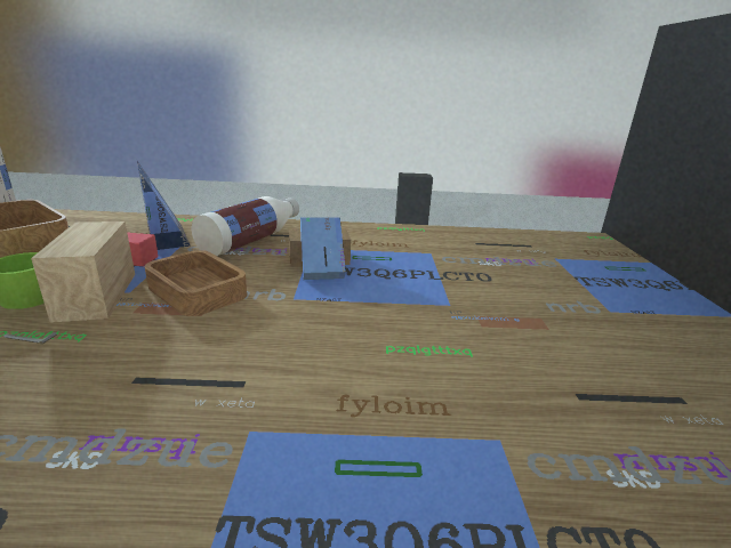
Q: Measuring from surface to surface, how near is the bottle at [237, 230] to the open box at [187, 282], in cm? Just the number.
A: 3
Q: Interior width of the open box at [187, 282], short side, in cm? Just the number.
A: 6
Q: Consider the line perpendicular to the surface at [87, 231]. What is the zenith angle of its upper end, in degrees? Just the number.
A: 0
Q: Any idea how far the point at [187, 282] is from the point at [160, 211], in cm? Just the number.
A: 14
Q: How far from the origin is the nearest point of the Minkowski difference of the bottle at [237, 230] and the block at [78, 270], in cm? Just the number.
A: 8
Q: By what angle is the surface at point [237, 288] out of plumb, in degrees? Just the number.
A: 0
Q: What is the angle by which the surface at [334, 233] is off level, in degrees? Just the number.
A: 40
